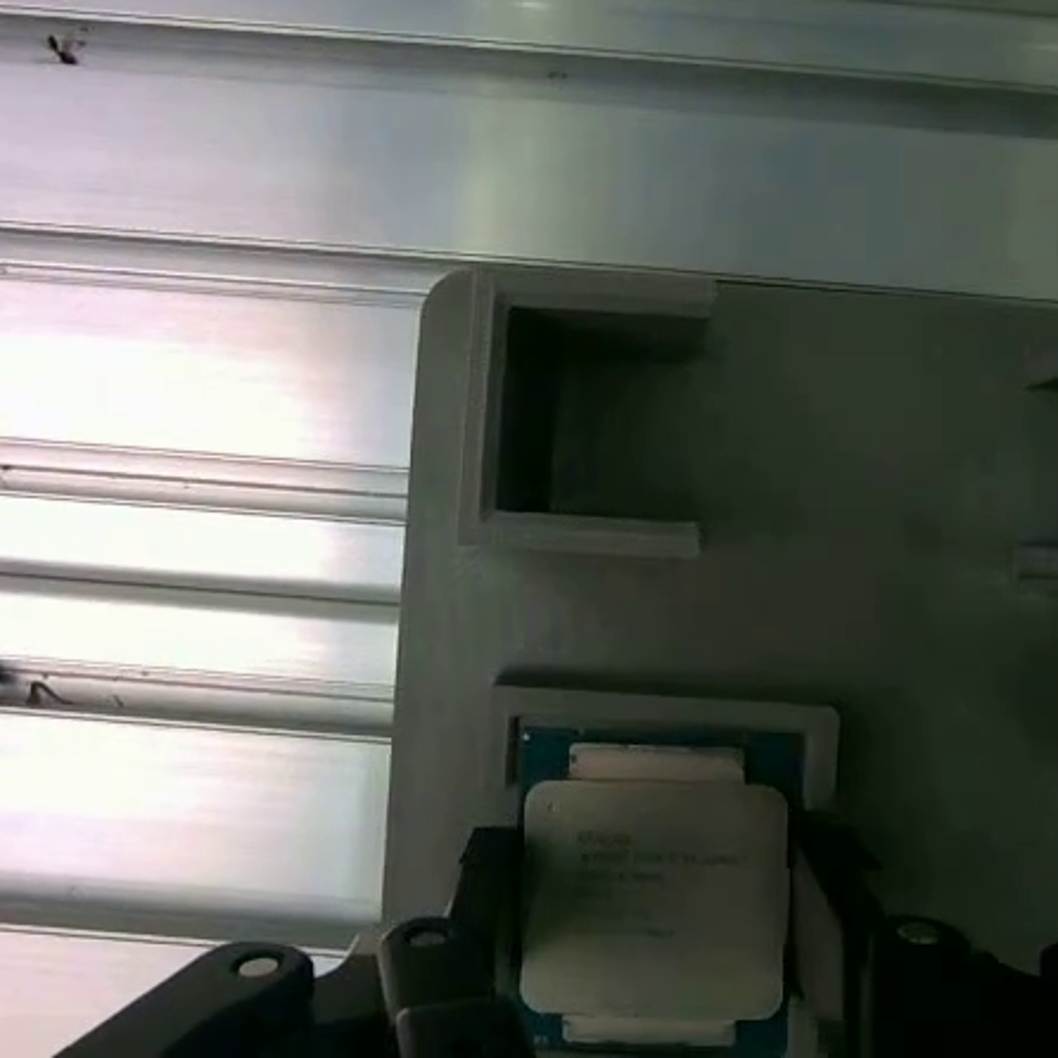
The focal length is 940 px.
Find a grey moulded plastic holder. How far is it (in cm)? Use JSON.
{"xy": [570, 345], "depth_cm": 15.3}
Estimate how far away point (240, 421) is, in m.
0.168
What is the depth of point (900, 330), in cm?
16.2
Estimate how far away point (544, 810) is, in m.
0.150
